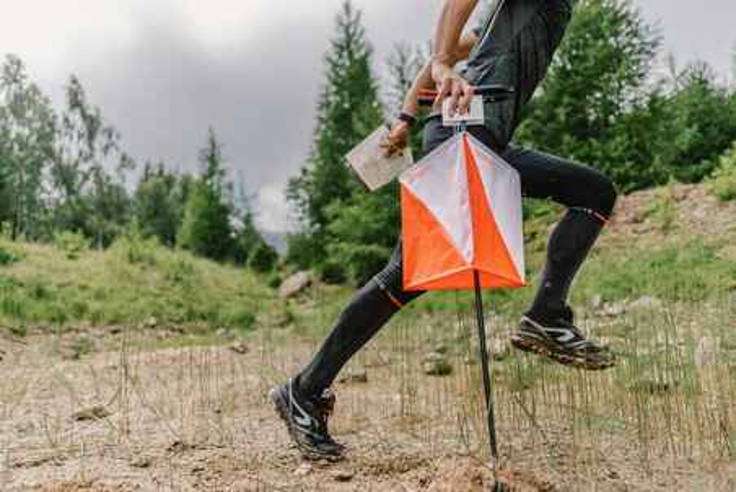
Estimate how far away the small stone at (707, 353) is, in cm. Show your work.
Opposite edges: (706, 336), (706, 365)
Actual size ~ 14.8 cm
Size in the image = 365 - 336 = 29 px
Focal length ~ 630 px
Distance = focal length * actual size / size in the image = 630 * 14.8 / 29 = 321.5 cm
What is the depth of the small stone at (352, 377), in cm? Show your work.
Opposite edges: (337, 380), (368, 379)
Actual size ~ 18.9 cm
Size in the image = sqrt((368 - 337)**2 + (380 - 379)**2) = 31 px
Distance = focal length * actual size / size in the image = 630 * 18.9 / 31 = 384.1 cm
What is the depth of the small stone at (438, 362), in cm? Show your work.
Opposite edges: (423, 367), (453, 367)
Actual size ~ 18.6 cm
Size in the image = 453 - 423 = 30 px
Distance = focal length * actual size / size in the image = 630 * 18.6 / 30 = 390.6 cm
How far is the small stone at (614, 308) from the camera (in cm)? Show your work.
Opposite edges: (601, 312), (626, 307)
Actual size ~ 22.4 cm
Size in the image = sqrt((626 - 601)**2 + (312 - 307)**2) = 25 px
Distance = focal length * actual size / size in the image = 630 * 22.4 / 25 = 564.5 cm
